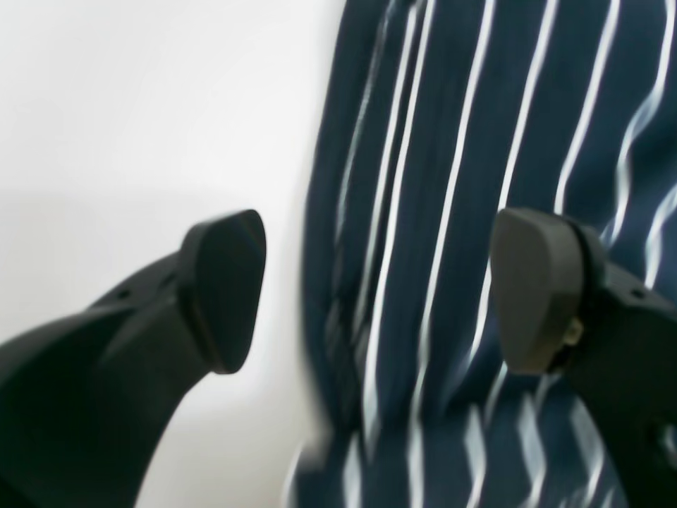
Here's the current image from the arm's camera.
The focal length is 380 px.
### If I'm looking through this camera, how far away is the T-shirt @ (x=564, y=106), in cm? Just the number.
17.2

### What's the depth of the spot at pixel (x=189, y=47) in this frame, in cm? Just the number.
18.6

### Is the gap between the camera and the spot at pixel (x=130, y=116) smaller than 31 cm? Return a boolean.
True

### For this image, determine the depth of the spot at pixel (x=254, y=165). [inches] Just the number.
7.3

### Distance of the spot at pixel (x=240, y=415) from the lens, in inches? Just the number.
7.6

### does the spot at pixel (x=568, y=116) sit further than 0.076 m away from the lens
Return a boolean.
True

